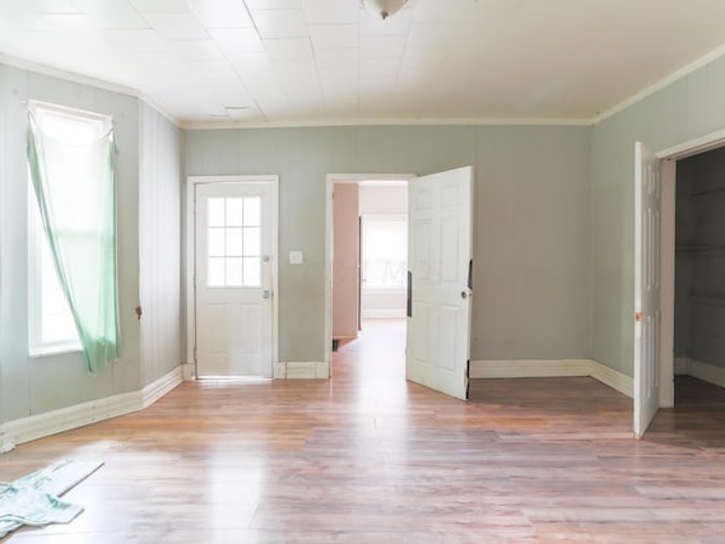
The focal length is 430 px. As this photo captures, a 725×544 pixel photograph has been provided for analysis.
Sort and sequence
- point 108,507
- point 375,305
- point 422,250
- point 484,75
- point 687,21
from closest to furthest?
point 108,507, point 687,21, point 484,75, point 422,250, point 375,305

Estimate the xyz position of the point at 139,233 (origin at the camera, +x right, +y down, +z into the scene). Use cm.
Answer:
(-191, -33, 371)

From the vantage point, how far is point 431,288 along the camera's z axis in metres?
4.31

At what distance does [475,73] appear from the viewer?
3372 mm

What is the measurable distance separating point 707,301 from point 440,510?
4.07 meters

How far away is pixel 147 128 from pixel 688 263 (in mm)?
5696

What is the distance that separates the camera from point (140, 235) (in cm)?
373

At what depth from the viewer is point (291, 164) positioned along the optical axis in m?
4.57

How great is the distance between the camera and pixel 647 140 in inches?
147

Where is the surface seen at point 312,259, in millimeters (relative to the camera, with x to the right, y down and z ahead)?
(-530, -136, 4609)

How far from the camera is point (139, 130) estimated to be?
3.69 m

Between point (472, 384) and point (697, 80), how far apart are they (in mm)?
3122

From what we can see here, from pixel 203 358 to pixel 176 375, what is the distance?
306 mm

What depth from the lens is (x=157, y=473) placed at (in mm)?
2578

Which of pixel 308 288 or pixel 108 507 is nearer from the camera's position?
pixel 108 507

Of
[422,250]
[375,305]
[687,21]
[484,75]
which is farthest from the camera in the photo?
[375,305]

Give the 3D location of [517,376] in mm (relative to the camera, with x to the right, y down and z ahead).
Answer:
(1642, 1103, 4569)

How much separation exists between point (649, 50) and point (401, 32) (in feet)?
5.80

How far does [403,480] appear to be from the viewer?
2465mm

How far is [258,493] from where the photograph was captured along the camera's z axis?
2.34 m

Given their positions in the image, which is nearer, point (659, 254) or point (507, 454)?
point (507, 454)

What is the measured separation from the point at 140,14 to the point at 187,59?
0.58 m

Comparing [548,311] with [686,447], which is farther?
[548,311]
